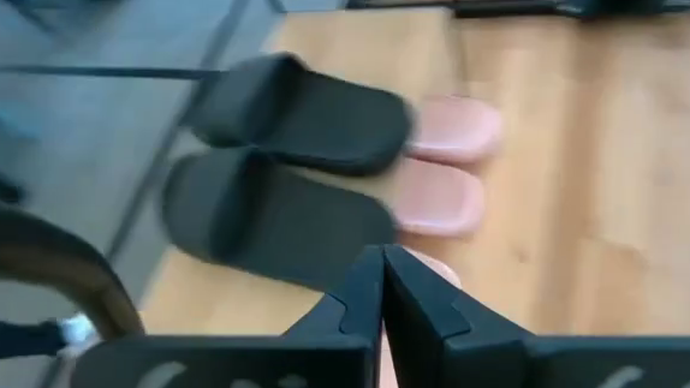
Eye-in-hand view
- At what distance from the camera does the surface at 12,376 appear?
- 1696 millimeters.
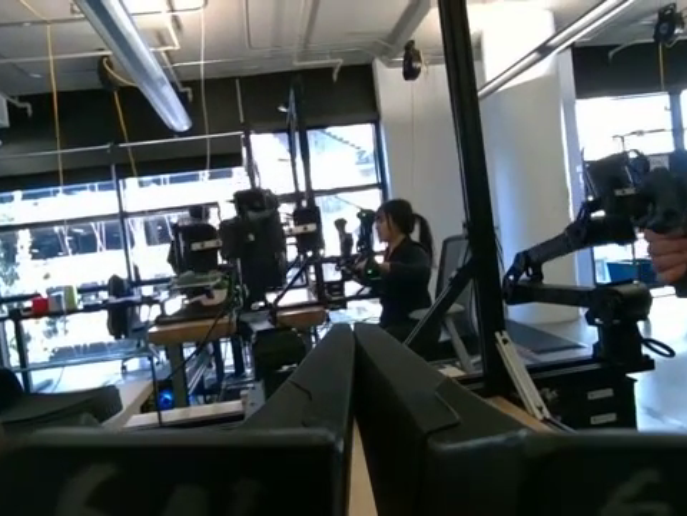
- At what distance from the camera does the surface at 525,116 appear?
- 4280 millimeters.
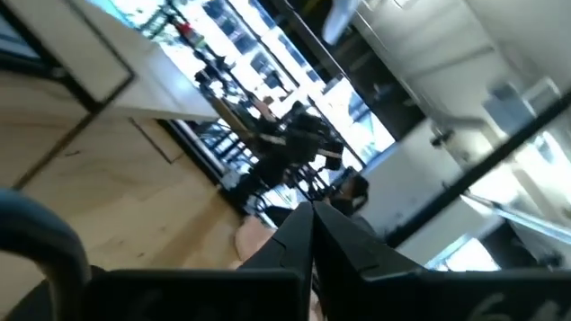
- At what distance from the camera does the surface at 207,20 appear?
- 3695 millimeters.
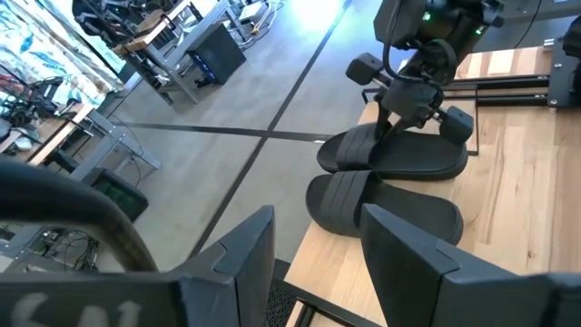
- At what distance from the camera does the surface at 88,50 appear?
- 4255 millimeters.
